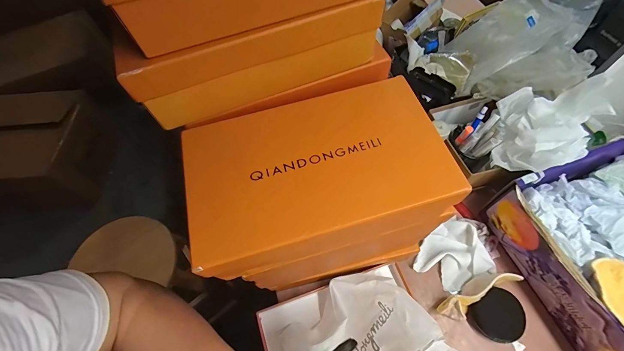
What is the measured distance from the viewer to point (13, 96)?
1.391m

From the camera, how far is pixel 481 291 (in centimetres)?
51.8

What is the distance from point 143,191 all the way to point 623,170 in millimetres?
1883

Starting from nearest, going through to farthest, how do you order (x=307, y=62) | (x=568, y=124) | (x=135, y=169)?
(x=307, y=62), (x=568, y=124), (x=135, y=169)

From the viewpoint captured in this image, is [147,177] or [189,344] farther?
[147,177]

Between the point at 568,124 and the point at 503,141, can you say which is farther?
the point at 503,141

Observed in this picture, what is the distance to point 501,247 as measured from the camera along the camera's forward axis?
1.958ft

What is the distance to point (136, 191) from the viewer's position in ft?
5.294

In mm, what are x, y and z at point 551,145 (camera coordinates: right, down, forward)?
(410, -52, 488)

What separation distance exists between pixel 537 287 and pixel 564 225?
0.141 meters

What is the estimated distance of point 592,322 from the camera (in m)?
0.451

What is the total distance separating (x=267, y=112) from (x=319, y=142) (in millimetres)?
86

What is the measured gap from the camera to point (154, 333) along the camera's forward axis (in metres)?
0.285

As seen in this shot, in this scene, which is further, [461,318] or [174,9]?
[461,318]

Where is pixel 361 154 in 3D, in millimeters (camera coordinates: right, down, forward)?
(56, -24, 323)

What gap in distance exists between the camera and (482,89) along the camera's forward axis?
67.6 centimetres

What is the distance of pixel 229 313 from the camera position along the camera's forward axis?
3.764ft

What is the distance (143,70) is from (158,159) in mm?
1471

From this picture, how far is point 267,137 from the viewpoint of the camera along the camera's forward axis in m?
0.376

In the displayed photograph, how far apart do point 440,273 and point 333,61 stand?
47.4 cm

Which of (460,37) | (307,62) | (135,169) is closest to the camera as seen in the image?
(307,62)

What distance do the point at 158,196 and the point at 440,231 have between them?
1.542 m

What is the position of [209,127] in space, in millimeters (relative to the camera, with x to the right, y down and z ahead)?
(-123, -58, 343)
